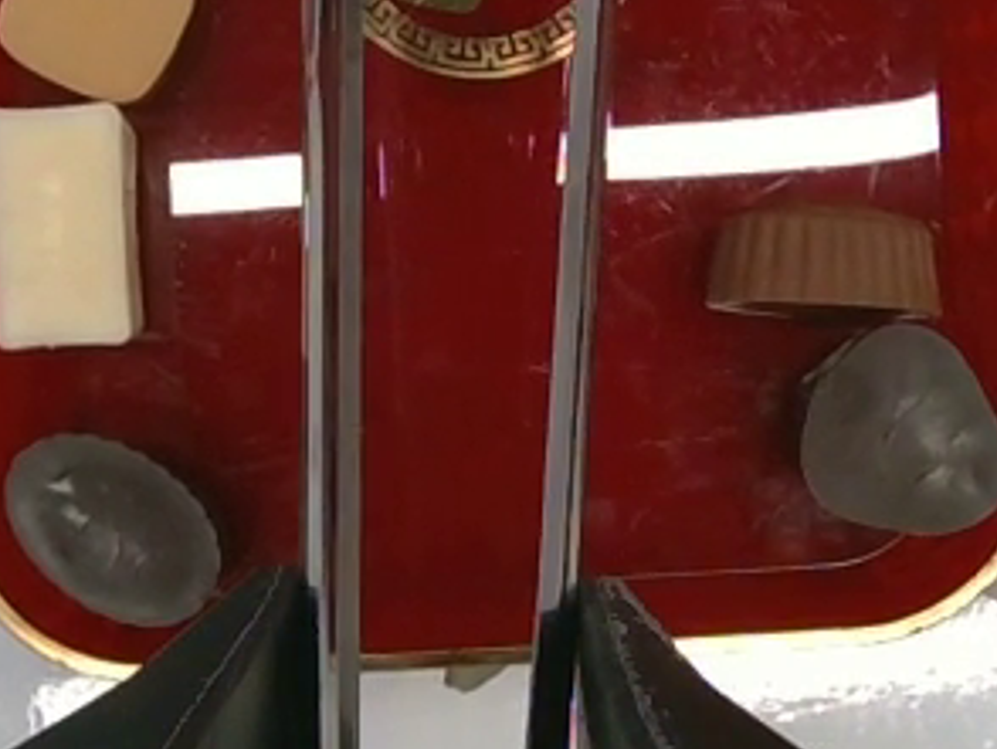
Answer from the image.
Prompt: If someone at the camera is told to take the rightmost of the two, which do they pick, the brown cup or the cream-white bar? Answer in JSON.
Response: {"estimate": "the brown cup"}

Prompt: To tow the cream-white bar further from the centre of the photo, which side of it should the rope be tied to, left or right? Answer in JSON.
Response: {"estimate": "left"}

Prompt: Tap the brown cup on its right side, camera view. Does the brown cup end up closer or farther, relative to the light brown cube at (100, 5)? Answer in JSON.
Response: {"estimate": "closer"}

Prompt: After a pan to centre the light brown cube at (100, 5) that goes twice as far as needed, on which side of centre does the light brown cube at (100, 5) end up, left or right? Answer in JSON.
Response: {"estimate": "right"}

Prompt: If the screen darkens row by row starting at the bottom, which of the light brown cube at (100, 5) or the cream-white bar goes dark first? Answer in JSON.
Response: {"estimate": "the cream-white bar"}

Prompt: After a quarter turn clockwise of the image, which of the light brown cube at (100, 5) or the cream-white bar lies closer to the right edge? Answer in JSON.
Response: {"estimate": "the light brown cube"}

